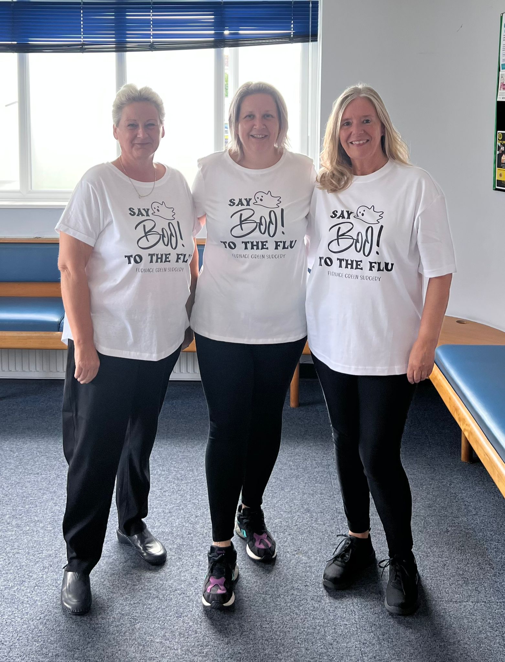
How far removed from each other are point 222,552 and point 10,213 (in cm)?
309

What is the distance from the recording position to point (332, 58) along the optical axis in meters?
3.47

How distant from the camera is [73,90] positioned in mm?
4039

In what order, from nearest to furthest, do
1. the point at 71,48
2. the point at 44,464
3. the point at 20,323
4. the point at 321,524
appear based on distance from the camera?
the point at 321,524 < the point at 44,464 < the point at 20,323 < the point at 71,48

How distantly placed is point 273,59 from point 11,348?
2516 millimetres

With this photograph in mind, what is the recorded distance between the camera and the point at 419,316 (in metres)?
1.66

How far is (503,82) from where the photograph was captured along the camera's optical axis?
304 cm

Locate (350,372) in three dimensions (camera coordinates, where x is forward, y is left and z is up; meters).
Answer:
(1.64, -0.27, -0.12)

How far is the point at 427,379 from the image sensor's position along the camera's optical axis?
376 cm

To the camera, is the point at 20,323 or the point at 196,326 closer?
the point at 196,326

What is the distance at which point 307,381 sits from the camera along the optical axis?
3938mm

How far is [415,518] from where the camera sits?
2.29 meters

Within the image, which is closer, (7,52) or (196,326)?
(196,326)

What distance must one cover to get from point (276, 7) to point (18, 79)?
1789mm

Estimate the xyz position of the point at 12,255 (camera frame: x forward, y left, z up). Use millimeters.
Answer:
(3854, 1565, 492)

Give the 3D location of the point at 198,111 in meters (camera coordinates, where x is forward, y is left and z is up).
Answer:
(4.08, 0.38, 1.52)

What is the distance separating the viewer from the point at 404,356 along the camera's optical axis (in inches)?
64.0

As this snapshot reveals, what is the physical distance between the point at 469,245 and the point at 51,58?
299 centimetres

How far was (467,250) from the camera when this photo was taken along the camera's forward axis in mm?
3438

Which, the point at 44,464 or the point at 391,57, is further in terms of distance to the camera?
the point at 391,57

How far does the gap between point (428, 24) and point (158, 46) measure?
170 centimetres

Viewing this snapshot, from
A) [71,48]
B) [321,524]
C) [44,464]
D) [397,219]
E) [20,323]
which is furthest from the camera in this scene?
[71,48]

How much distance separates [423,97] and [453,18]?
1.40 ft
